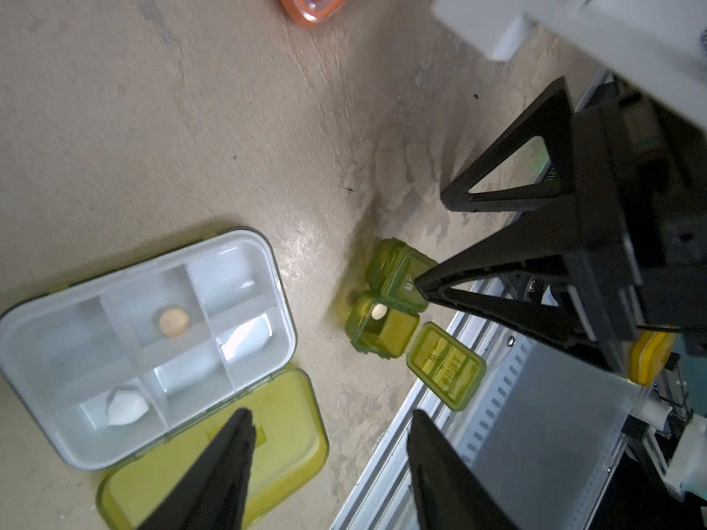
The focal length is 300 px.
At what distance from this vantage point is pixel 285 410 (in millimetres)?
158

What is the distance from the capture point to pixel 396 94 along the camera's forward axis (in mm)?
161

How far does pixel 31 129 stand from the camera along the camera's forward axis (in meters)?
0.085

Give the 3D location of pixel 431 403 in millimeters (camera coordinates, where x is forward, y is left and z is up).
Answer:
(236, -59, -100)

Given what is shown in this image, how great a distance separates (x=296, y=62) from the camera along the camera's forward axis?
0.128 metres

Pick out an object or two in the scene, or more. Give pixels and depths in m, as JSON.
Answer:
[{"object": "yellow-green pillbox", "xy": [286, 413], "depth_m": 0.159}, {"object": "dark green pillbox", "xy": [387, 312], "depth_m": 0.165}]

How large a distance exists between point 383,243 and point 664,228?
110 mm

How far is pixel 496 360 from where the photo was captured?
27.0 centimetres

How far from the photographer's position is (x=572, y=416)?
39.9 centimetres

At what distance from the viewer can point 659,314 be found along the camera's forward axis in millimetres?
103

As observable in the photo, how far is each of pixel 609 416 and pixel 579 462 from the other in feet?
0.282

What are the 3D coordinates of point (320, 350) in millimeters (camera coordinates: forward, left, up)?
(168, 19, -45)

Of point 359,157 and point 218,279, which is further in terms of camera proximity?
point 359,157

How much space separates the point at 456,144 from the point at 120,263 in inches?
7.55

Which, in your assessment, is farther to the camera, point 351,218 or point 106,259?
point 351,218

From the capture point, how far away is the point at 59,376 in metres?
0.100

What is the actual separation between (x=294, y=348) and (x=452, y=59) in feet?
0.593
